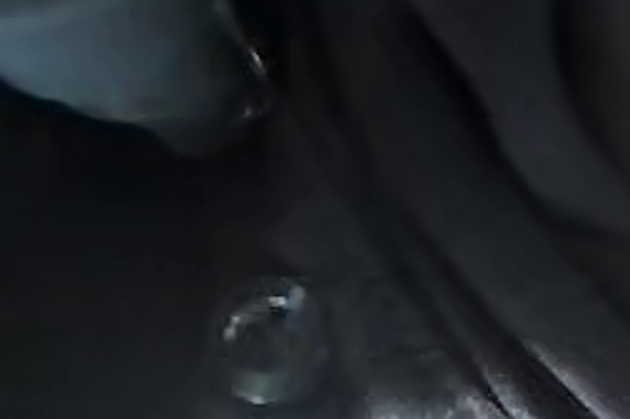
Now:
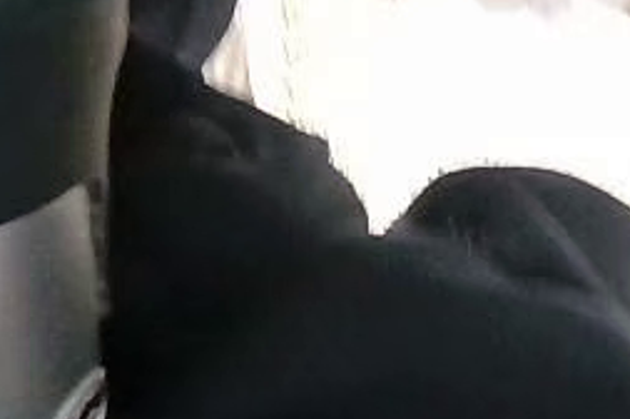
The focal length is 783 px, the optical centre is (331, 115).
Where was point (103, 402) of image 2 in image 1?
on the gripper
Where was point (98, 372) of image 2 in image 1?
on the gripper
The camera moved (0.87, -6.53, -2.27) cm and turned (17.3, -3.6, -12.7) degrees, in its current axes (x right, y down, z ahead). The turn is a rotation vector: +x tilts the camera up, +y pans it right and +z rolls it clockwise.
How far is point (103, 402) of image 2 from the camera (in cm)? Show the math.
In image 1: it moves with the camera, so can't triangulate
Estimated depth ≈ 7.9 cm
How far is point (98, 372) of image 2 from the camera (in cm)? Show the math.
In image 1: it moves with the camera, so can't triangulate
Estimated depth ≈ 7.8 cm
